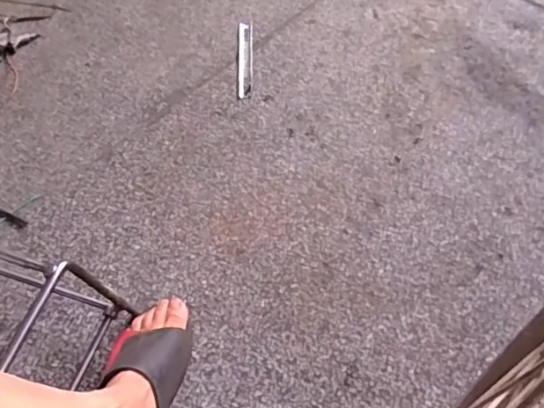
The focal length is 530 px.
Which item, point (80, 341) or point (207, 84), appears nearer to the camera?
point (80, 341)

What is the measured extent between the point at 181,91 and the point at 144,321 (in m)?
0.403

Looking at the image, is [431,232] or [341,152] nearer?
[431,232]

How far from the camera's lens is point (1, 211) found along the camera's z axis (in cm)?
78.8

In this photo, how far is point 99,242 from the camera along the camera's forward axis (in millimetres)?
747

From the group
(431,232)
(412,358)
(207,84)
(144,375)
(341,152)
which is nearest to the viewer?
(144,375)

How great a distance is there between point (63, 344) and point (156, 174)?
0.269 m

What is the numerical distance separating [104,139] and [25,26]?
0.343 meters

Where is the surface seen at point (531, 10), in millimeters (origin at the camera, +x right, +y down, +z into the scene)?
(444, -331, 915)

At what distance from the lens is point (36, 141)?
85.1 centimetres

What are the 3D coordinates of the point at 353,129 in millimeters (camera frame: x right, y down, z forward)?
(125, -114, 817)

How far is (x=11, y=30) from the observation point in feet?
3.243

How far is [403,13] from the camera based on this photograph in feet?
3.085

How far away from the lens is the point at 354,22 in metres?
0.939

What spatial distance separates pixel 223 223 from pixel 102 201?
18.5cm

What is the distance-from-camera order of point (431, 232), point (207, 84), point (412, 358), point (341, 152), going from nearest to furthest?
point (412, 358)
point (431, 232)
point (341, 152)
point (207, 84)

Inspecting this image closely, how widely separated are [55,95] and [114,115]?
0.118m

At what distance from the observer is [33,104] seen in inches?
35.16

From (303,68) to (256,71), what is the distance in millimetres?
78

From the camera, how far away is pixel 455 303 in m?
0.662

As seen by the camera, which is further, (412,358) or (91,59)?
(91,59)

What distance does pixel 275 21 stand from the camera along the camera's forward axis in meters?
0.950

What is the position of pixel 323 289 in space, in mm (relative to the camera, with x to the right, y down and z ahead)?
(66, 111, 688)
